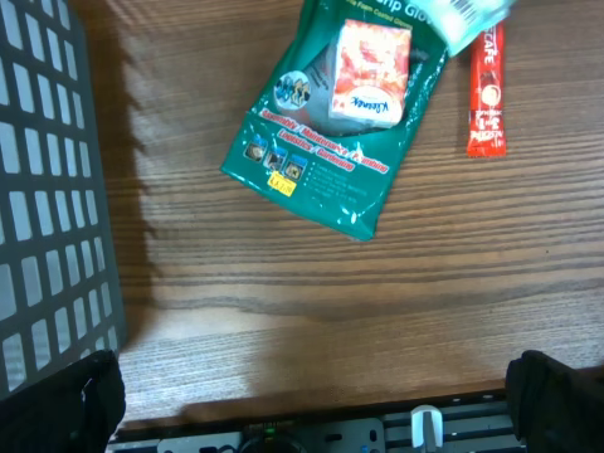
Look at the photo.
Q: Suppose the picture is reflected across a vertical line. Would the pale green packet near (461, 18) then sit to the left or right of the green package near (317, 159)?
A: left
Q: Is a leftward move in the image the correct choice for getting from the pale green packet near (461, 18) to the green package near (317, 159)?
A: yes
